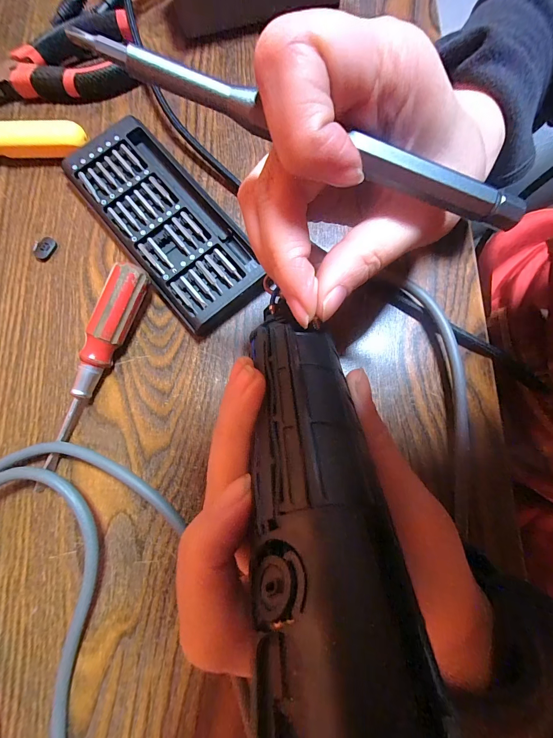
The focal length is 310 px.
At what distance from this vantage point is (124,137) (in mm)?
215

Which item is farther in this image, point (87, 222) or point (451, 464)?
point (87, 222)

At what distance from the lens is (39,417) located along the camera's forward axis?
19.3 cm

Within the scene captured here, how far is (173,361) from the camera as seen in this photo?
0.200 metres

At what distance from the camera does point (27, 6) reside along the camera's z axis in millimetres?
258

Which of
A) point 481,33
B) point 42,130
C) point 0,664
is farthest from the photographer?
point 42,130

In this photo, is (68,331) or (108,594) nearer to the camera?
(108,594)

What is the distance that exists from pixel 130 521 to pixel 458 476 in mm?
192

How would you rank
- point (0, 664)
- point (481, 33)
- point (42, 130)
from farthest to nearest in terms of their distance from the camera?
1. point (42, 130)
2. point (0, 664)
3. point (481, 33)

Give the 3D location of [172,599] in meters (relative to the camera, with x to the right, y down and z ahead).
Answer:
(-0.057, 0.127, 0.173)

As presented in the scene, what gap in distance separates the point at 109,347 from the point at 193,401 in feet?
0.191

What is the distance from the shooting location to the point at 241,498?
0.079m

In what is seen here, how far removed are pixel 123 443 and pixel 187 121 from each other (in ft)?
0.771

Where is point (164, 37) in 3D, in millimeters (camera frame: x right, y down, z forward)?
(-89, -264, 251)

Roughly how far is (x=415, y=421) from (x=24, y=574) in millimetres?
240

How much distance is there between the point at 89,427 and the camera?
0.192 meters

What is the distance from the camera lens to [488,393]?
19.3cm

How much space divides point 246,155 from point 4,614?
1.050ft

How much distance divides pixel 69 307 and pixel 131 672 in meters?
0.212

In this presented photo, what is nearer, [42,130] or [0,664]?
[0,664]

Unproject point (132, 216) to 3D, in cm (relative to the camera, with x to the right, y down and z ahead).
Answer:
(-9.5, -10.0, 20.7)

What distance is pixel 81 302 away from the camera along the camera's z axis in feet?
0.683

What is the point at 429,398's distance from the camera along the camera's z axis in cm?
19.4
